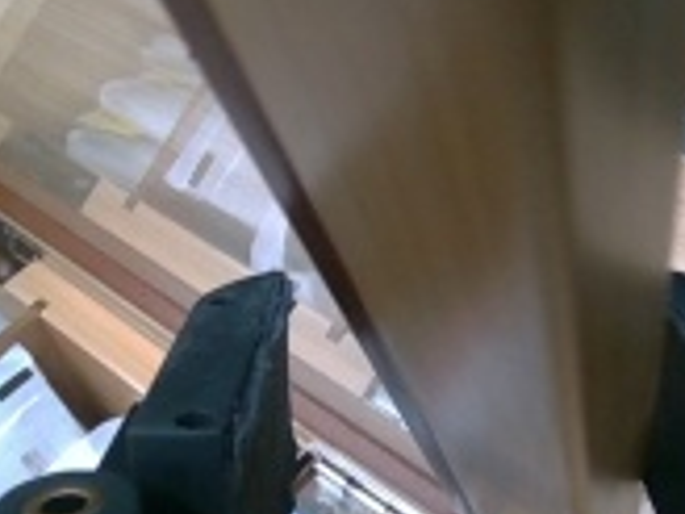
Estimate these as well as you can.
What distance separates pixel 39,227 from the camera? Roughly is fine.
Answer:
0.24 m
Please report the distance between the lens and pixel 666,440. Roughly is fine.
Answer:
0.09 m
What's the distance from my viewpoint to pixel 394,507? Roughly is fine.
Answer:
0.18 m
